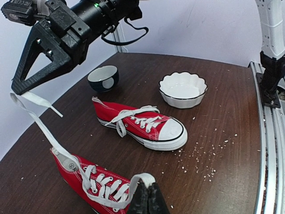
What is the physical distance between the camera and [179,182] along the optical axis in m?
0.261

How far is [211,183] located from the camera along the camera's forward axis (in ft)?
0.809

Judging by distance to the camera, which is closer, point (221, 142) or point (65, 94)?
point (221, 142)

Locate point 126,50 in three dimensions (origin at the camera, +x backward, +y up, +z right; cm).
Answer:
(-85.6, 36.6, -12.0)

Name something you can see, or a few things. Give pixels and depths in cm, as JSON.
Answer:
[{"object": "white scalloped bowl", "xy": [183, 89], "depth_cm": 45.3}, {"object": "dark cup", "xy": [102, 78], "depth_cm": 49.3}]

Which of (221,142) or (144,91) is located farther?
(144,91)

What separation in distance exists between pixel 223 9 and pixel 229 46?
0.175 metres

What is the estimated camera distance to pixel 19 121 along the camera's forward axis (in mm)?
425

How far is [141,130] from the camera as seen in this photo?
0.313 metres

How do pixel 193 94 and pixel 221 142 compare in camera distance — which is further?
pixel 193 94

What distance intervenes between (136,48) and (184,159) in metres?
0.709

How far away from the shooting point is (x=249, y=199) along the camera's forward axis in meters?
0.203

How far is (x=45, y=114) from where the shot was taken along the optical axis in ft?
1.594

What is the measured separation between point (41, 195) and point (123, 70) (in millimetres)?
548

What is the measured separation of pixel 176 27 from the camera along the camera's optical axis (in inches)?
24.83

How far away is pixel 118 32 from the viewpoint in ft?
2.561

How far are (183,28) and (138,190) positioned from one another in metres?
0.719

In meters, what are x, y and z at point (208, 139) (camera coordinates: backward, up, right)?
(-0.323, -0.063, 0.142)
